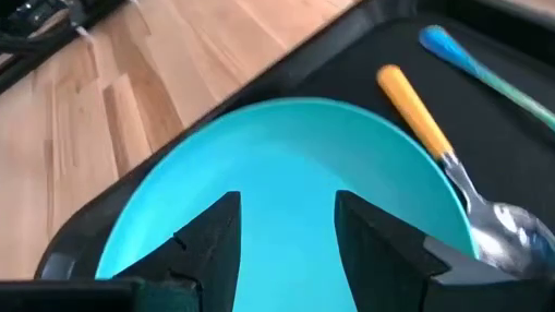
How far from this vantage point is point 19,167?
46.1cm

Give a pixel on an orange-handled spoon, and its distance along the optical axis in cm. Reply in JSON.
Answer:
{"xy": [415, 111], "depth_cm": 26.3}

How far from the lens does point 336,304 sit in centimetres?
21.8

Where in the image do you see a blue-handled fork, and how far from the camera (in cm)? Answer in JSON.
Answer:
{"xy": [492, 73], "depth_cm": 25.9}

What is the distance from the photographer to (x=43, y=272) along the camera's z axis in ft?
1.009

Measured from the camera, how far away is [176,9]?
52.1cm

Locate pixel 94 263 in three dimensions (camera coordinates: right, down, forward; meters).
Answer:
(-0.167, 0.098, 0.315)

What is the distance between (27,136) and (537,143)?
0.593 m

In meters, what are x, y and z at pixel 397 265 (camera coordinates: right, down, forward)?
(0.023, 0.021, 0.070)

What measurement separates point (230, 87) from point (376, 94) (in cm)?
15.5

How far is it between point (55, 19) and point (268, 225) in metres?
0.709

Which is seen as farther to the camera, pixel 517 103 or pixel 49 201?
pixel 49 201

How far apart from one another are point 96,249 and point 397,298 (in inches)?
12.79

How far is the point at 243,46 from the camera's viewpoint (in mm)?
404

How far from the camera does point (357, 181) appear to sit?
253 millimetres

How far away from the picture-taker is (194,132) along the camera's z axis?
0.324 m

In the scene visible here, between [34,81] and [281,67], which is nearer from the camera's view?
[281,67]

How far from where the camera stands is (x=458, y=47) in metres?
0.283

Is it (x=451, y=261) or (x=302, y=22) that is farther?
(x=302, y=22)
